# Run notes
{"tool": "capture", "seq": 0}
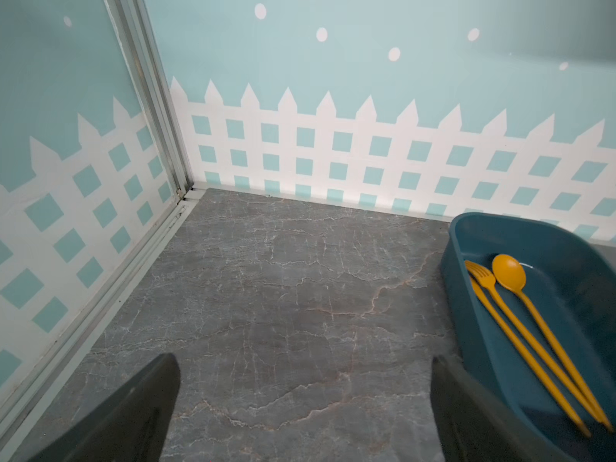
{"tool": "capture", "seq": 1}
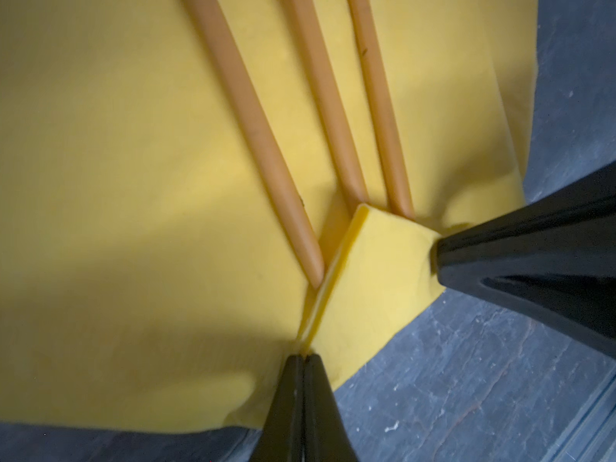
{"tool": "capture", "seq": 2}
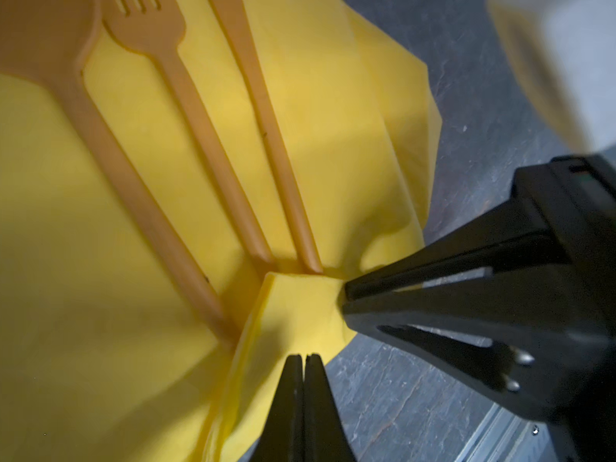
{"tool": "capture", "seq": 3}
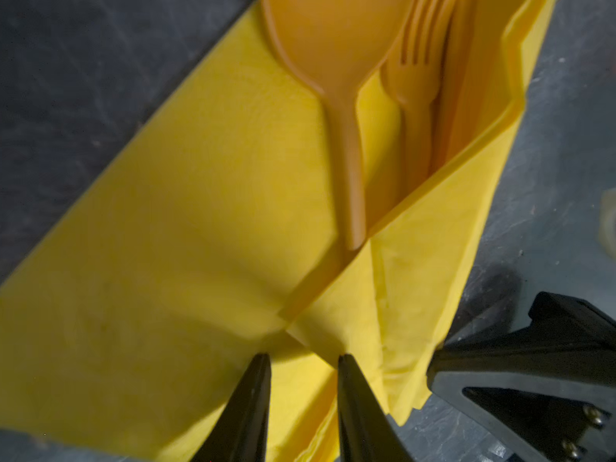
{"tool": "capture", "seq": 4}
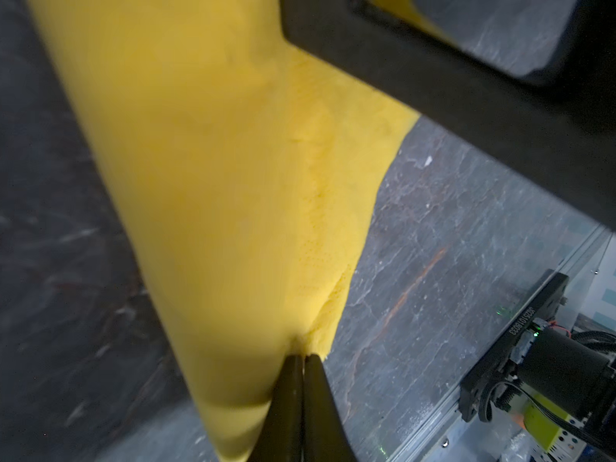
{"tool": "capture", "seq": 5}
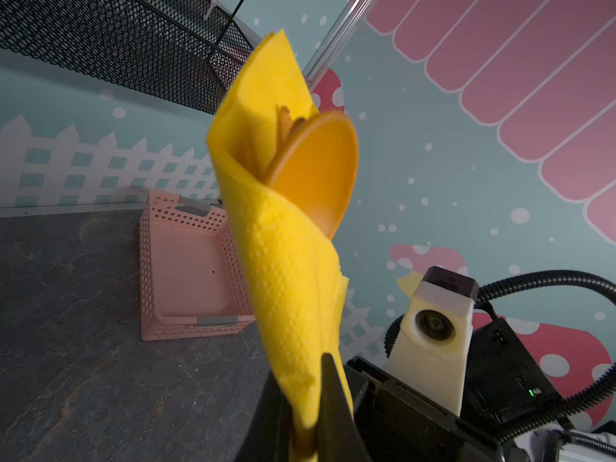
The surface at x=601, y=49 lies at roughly forty-seven centimetres from the camera.
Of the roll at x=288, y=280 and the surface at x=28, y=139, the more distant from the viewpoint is the surface at x=28, y=139.
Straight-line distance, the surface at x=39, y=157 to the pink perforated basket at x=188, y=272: thirty-one centimetres.
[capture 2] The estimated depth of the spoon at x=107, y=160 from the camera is eight centimetres.
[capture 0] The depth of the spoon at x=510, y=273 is thirty-four centimetres.
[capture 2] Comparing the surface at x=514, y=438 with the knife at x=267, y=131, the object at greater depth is the surface at x=514, y=438.
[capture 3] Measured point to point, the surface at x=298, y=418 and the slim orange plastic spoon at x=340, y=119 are eleven centimetres apart.
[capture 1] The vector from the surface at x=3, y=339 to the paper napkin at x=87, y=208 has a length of three centimetres.
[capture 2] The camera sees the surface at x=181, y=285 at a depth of nine centimetres.
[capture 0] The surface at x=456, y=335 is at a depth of twenty-nine centimetres.
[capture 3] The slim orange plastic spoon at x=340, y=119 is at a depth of seven centimetres.
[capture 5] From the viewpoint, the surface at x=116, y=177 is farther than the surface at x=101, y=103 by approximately twelve centimetres.
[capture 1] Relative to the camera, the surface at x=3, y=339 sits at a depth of six centimetres.
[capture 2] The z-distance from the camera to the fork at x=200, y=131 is nine centimetres.
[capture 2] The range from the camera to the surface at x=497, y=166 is nineteen centimetres.
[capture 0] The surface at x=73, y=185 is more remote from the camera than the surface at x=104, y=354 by four centimetres.
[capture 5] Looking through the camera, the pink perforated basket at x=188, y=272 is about fifty-seven centimetres away.
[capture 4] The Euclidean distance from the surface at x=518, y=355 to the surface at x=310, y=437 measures thirty-one centimetres.
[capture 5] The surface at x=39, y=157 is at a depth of forty-one centimetres.
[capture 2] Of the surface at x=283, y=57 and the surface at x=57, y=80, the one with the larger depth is the surface at x=283, y=57.
